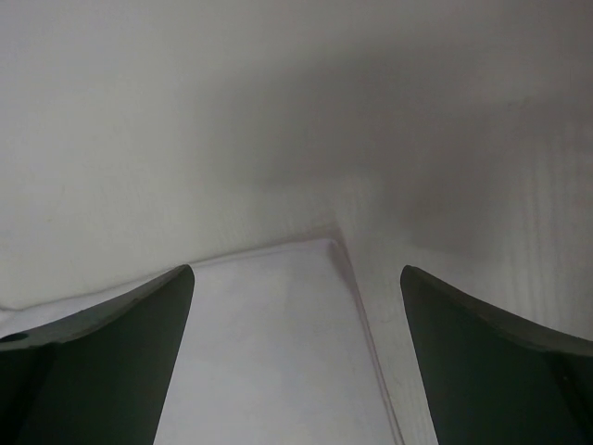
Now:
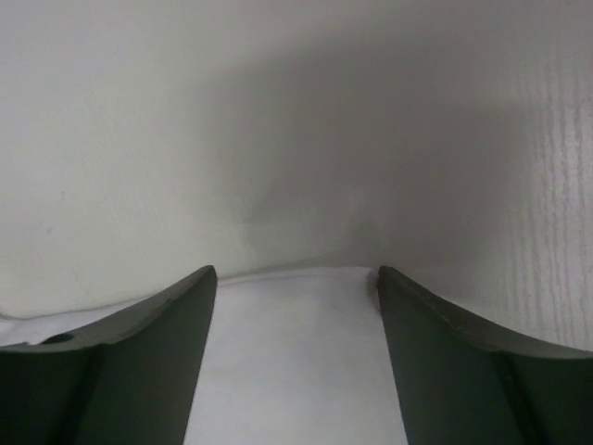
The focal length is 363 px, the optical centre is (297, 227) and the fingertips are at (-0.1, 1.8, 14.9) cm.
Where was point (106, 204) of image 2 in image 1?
[102, 197]
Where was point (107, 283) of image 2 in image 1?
[100, 270]
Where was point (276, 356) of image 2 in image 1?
[252, 330]
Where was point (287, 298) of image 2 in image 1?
[263, 274]
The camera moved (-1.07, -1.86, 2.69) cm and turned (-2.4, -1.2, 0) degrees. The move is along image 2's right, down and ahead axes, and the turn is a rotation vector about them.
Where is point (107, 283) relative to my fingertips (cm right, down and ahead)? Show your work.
Match in image 1: (100, 270)
Lens distortion: small
Without the rotation = (100, 270) rotated by (2.4, 1.2, 0) degrees = (111, 254)
Shift in y = 254 − 283 = -29 px
Pixels from centre = 254 − 227 = 27 px
Depth = (focal length × move down − pixels from centre × move ahead) / shift = (363 × (-1.86) − 27 × 2.69) / (-29) = (-675.18 − 72.63) / (-29) = -747.81 / (-29) = 25.8 cm
Right of the camera ≈ -13.7 cm
Down from the camera ≈ 4.0 cm
From the fingertips = (right, down, depth) − fingertips = (-13.7, 4.0, 25.8) − (-0.1, 1.8, 14.9) = (-13.6, 2.2, 10.9) cm
Between the fingers? no
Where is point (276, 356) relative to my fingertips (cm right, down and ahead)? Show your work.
Match in image 1: (252, 330)
Lens distortion: small
Without the rotation = (252, 330) rotated by (2.4, 1.2, 0) degrees = (260, 314)
Shift in y = 314 − 356 = -42 px
Pixels from centre = 314 − 227 = 87 px
Depth = (focal length × move down − pixels from centre × move ahead) / shift = (363 × (-1.86) − 87 × 2.69) / (-42) = (-675.18 − 234.03) / (-42) = -909.21 / (-42) = 21.6 cm
Right of the camera = (x − centre x) × depth / focal length = (276 − 297) × 21.6 / 363 = -1.2 cm
Down from the camera = (y − centre y) × depth / focal length = (356 − 227) × 21.6 / 363 = 7.7 cm
From the fingertips = (right, down, depth) − fingertips = (-1.2, 7.7, 21.6) − (-0.1, 1.8, 14.9) = (-1.1, 5.9, 6.7) cm
Between the fingers? no
